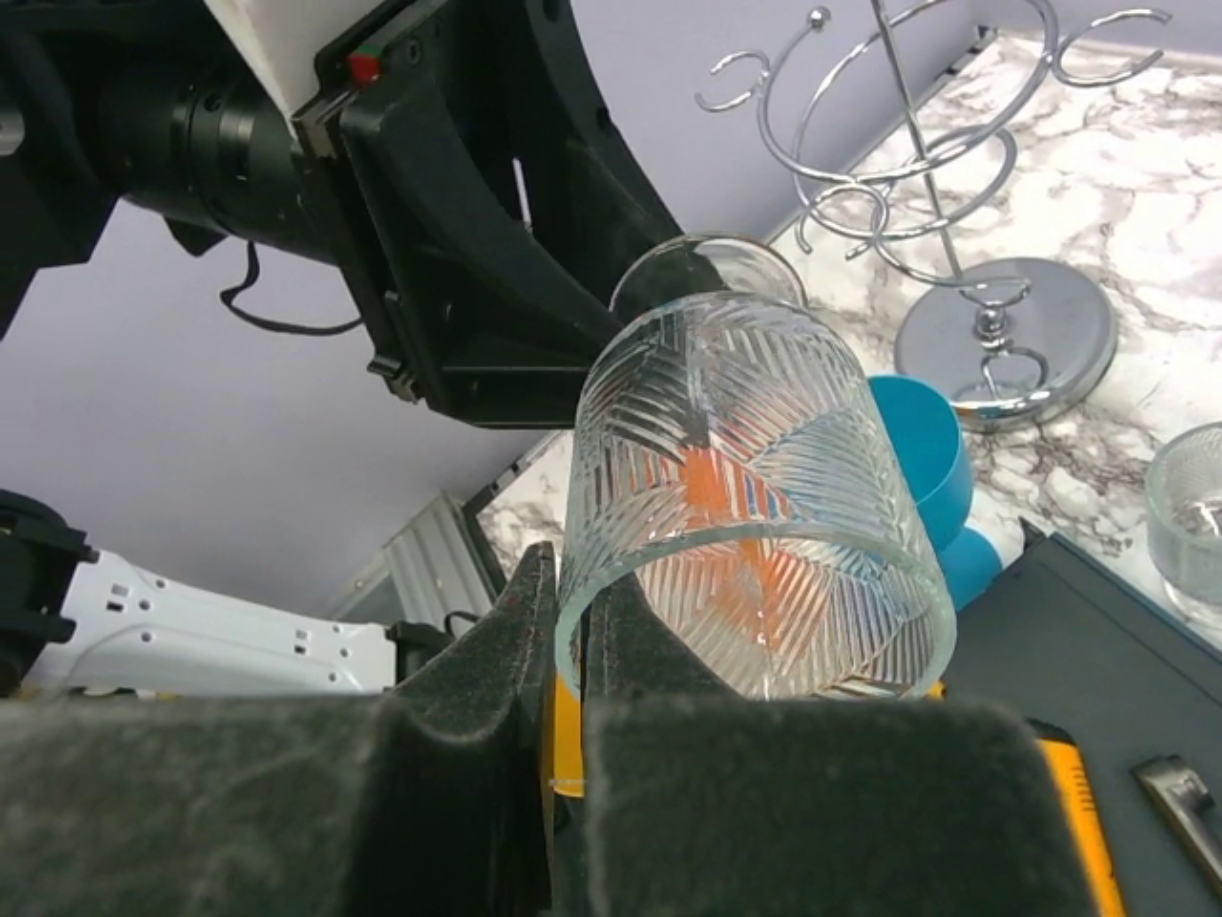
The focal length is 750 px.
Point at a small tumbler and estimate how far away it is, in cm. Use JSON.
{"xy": [736, 482], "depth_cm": 11.5}
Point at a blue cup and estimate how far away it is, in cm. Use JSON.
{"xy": [919, 419], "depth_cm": 39.6}
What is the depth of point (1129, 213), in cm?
55.2
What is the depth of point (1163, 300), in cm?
50.4
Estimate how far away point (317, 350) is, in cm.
67.2
